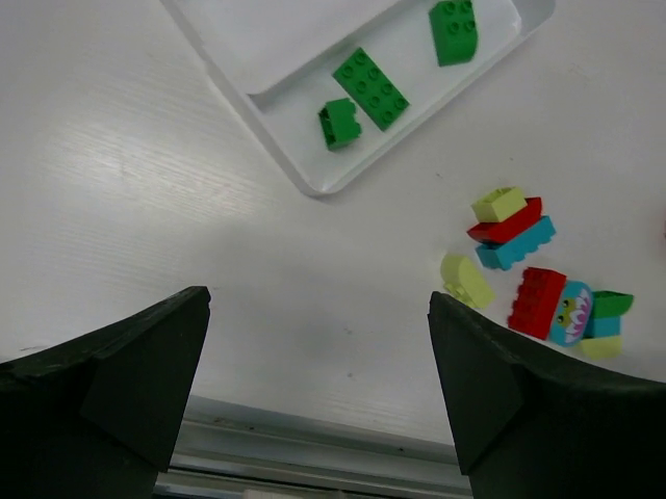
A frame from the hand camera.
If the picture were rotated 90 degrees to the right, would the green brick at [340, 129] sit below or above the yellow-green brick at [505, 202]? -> above
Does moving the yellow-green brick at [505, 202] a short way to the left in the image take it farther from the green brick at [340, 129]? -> no
